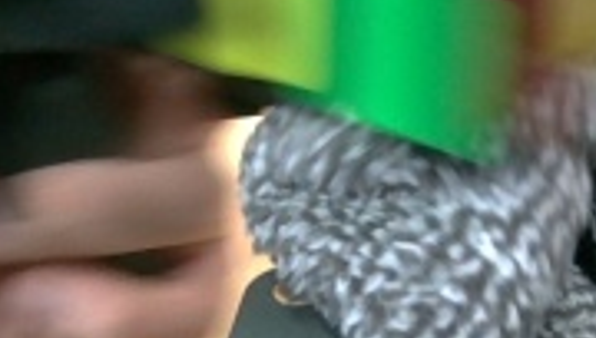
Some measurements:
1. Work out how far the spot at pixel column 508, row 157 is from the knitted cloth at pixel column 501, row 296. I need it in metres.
Going straight from the spot at pixel column 508, row 157 to the knitted cloth at pixel column 501, row 296 covers 0.014 m.
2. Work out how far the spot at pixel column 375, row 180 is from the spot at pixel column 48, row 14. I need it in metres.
Going straight from the spot at pixel column 375, row 180 to the spot at pixel column 48, row 14 covers 0.044 m.
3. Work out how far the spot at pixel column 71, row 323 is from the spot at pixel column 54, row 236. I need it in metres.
Going straight from the spot at pixel column 71, row 323 to the spot at pixel column 54, row 236 covers 0.019 m.
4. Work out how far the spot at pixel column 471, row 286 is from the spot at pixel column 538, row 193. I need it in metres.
Going straight from the spot at pixel column 471, row 286 to the spot at pixel column 538, row 193 covers 0.012 m.
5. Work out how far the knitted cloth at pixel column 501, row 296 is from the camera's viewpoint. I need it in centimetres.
From where the picture was taken, the knitted cloth at pixel column 501, row 296 is about 6.2 cm away.
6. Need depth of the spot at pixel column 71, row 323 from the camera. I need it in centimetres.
The camera is separated from the spot at pixel column 71, row 323 by 15.3 cm.
